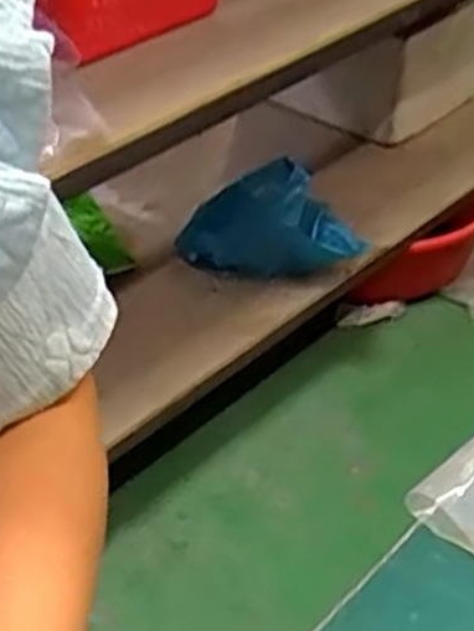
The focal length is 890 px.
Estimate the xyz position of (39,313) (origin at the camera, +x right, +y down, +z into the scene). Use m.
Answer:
(-0.072, -0.001, 0.324)

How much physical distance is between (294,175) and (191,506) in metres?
0.495

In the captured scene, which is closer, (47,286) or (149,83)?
(47,286)

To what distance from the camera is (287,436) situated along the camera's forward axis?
1372 mm

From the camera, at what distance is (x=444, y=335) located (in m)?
1.560

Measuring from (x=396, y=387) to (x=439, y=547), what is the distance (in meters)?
1.106

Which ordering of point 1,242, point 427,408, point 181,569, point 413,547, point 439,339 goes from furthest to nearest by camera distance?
point 439,339 → point 427,408 → point 181,569 → point 413,547 → point 1,242

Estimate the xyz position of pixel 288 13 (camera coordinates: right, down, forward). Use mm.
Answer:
(65, -392, 1246)

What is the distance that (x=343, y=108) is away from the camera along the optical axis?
1799 millimetres

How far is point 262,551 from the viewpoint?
1242mm

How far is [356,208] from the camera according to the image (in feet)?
5.450

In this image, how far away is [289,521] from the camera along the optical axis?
1.266 m

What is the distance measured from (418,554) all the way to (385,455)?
992mm

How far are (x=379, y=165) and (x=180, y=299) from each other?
483 millimetres

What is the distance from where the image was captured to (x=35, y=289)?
1.035ft

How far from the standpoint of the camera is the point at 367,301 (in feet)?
5.189

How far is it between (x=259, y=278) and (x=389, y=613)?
3.272 ft

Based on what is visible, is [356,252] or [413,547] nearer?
[413,547]

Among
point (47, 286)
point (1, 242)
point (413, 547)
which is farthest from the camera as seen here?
point (413, 547)

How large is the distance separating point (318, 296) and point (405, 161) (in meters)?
0.448

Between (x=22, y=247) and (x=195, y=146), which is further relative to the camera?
(x=195, y=146)

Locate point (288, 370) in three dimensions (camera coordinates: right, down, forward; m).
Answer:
(0.086, 0.093, 1.497)

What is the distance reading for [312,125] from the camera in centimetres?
169.8
